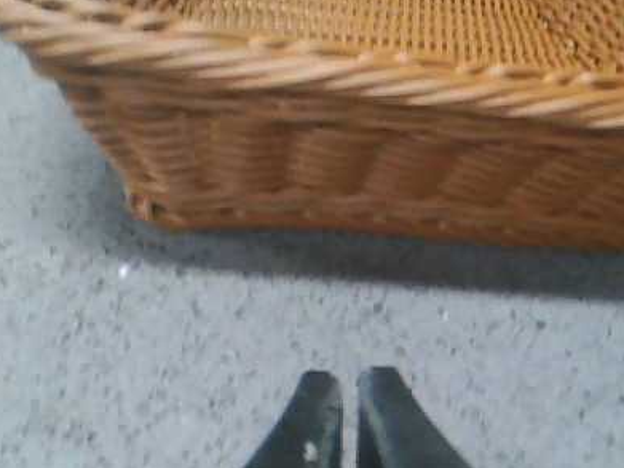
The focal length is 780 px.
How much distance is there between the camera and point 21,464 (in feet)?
0.530

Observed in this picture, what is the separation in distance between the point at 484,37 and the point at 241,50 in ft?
0.729

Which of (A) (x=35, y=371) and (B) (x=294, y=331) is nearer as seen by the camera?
(A) (x=35, y=371)

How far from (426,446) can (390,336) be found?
118mm

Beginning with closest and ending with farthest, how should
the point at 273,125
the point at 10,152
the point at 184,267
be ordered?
the point at 273,125
the point at 184,267
the point at 10,152

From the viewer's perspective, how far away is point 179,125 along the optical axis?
0.617ft

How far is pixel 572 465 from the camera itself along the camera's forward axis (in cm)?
17.6

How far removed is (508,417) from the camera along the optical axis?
18.6cm

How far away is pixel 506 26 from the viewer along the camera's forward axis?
0.380 m

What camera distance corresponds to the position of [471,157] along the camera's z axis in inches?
7.82

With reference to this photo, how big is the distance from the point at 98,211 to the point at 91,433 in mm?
84

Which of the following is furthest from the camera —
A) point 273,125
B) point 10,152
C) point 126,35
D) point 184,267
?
point 10,152

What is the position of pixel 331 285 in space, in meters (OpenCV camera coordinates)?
(0.005, 0.014, 0.219)

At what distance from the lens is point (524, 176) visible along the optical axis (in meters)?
0.206

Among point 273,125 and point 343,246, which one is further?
point 343,246

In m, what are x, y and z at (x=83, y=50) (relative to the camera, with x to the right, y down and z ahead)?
(-0.047, -0.038, 0.166)

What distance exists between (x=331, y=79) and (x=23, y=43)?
0.064 m

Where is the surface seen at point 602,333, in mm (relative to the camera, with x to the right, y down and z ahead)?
(81, 27, 215)

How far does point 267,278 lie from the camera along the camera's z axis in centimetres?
21.8

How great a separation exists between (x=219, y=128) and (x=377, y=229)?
2.58 inches

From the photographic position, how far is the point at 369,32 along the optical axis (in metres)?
0.355

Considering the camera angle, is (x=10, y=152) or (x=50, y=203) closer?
(x=50, y=203)
